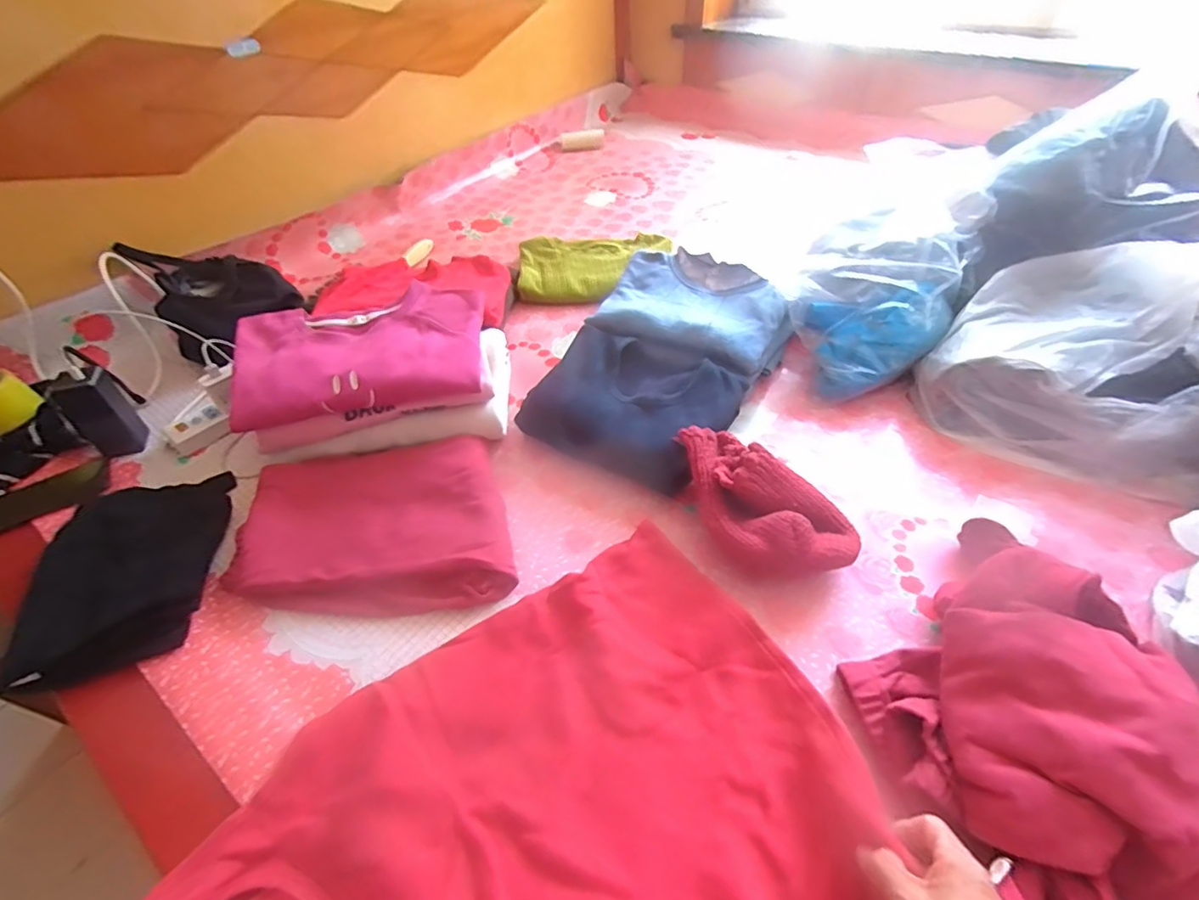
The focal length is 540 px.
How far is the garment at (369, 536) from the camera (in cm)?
68.5
